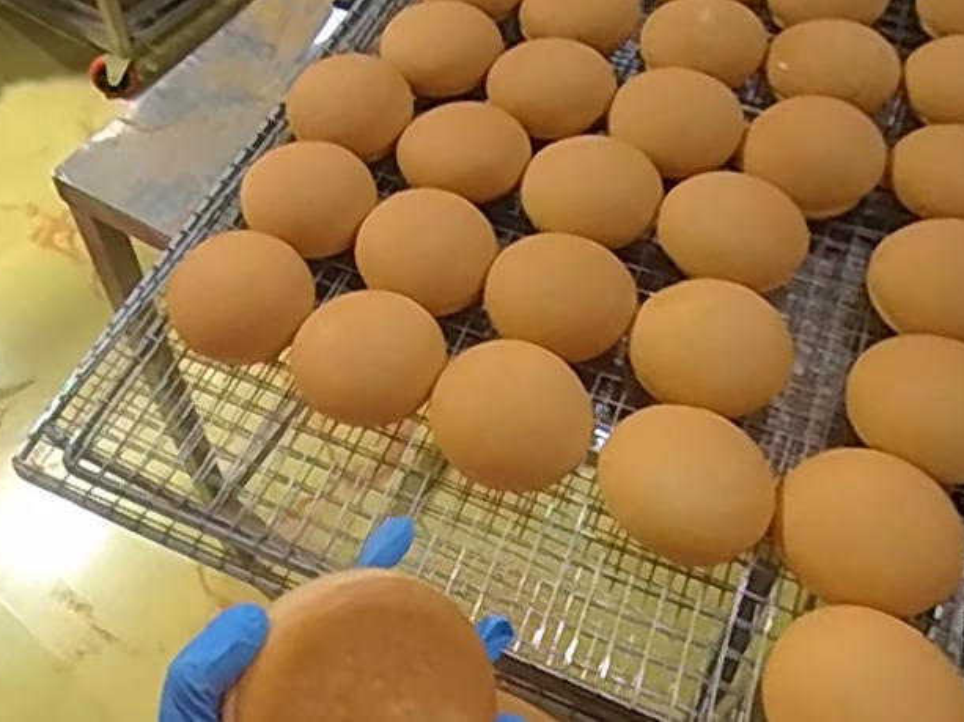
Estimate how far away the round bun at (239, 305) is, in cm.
65.4
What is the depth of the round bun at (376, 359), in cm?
61.9
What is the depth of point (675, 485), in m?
0.54
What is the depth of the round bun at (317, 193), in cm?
70.0
